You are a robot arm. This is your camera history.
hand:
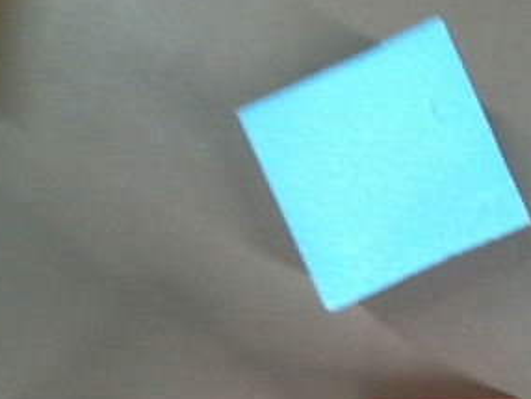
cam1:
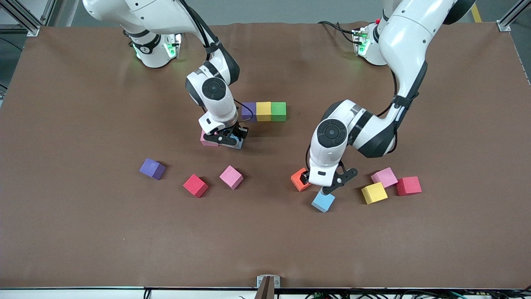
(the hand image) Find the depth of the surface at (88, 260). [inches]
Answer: 10.5 in
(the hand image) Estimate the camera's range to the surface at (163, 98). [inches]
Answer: 10.4 in
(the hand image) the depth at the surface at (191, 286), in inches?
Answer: 10.3 in
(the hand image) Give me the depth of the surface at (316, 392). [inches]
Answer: 10.0 in
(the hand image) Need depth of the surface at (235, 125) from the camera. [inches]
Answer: 10.2 in
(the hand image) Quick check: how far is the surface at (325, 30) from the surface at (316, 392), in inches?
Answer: 5.0 in
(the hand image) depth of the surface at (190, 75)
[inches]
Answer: 10.4 in
